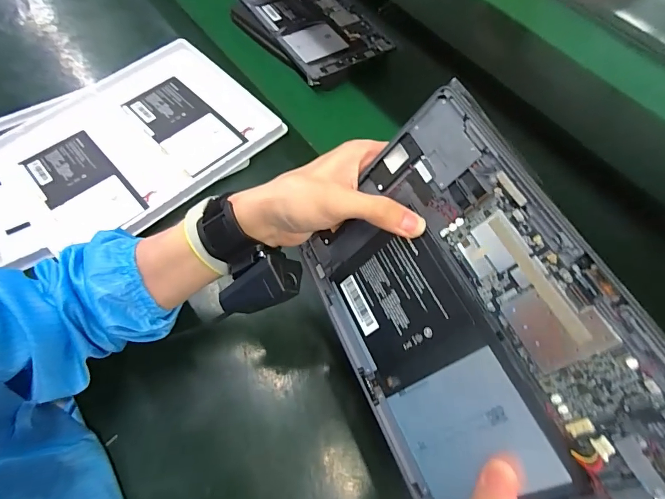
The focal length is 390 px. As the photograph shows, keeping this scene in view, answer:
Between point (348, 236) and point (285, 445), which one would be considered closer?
point (348, 236)

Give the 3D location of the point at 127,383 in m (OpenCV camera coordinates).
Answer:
(-0.210, 0.137, 0.396)

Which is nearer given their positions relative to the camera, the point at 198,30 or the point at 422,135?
the point at 422,135

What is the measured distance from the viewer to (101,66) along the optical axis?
66.7 centimetres

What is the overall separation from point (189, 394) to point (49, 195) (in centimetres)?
30.4

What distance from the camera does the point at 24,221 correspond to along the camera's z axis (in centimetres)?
47.4

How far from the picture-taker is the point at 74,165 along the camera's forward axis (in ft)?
1.644

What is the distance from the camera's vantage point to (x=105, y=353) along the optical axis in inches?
14.52

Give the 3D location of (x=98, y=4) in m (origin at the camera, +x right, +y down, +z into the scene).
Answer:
(-0.427, -0.447, 0.706)

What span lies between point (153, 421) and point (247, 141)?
1.154 feet

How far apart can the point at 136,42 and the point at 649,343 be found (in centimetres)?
79.5

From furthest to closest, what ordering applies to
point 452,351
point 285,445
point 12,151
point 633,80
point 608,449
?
point 633,80 > point 12,151 > point 285,445 > point 452,351 > point 608,449

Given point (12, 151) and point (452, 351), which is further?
point (12, 151)

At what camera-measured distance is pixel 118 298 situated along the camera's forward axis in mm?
322

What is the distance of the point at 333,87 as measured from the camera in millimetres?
627

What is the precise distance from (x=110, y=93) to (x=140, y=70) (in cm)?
6.1

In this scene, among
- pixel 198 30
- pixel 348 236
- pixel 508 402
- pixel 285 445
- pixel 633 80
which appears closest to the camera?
pixel 508 402

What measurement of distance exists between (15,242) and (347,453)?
0.464m

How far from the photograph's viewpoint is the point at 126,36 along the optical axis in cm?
67.3

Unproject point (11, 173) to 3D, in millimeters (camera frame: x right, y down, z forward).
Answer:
(-419, -99, 501)

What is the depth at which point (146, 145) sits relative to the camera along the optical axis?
1.715 ft

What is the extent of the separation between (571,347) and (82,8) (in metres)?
0.910

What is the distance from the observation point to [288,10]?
2.222 feet
